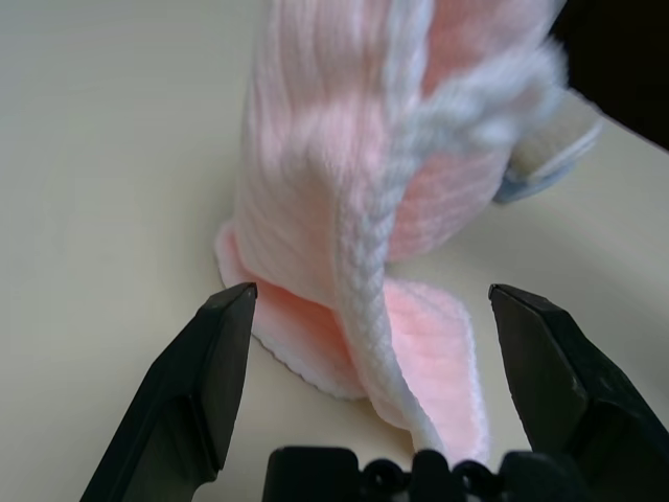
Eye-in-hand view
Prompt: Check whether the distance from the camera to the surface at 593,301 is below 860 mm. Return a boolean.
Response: True

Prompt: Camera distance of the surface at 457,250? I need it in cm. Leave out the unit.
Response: 34.7

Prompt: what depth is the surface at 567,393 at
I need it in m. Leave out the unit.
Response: 0.079

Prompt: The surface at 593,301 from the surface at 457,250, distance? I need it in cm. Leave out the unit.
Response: 12.2

